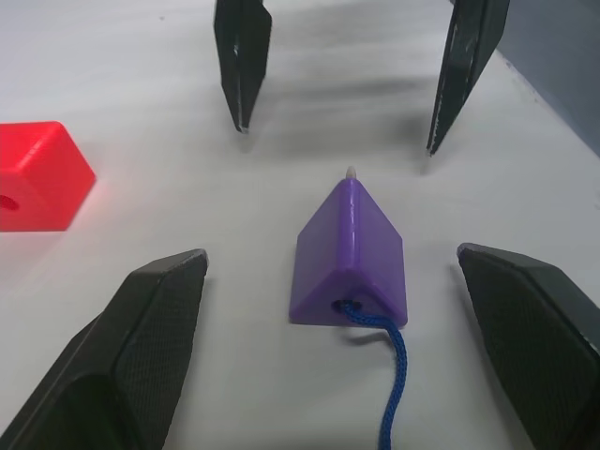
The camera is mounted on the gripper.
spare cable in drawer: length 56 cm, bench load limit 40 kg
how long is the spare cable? 56 cm
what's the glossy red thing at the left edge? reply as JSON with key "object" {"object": "red block with a hole in it"}
dist the point at (x=395, y=435) to the purple block seen at (x=349, y=254) (centimeters)? Number only. 4.1
From the camera's point of view, which is nearer: the purple block seen at (x=349, y=254) or the point at (x=292, y=229)? purple block seen at (x=349, y=254)
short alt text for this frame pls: Gripper over a triangular bead on a cord
Tell me how far into the scene the point at (x=256, y=374) sits, measured from the camera. (Unit: centimeters) Number only. 9.3
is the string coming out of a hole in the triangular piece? yes, it is
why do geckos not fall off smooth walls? Their toe pads have millions of tiny hairs that cling to surfaces.
